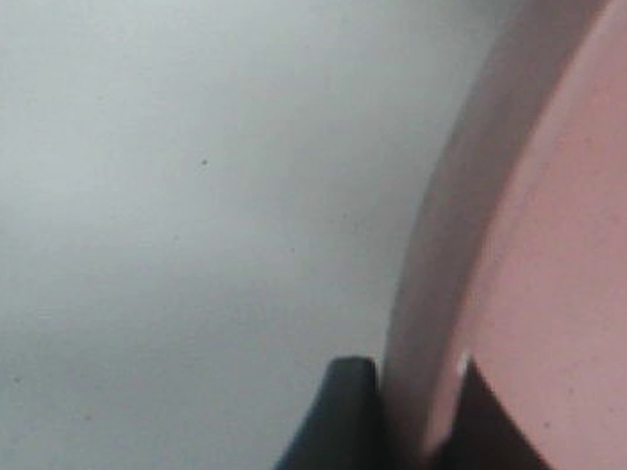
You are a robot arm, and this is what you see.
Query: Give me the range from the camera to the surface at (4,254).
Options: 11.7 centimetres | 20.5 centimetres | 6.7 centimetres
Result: 20.5 centimetres
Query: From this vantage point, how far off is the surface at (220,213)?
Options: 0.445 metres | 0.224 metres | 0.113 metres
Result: 0.224 metres
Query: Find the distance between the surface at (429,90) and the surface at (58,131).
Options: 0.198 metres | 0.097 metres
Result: 0.097 metres
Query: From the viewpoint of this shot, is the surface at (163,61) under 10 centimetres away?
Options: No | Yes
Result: No
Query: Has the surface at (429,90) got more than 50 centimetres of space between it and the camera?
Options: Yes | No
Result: No
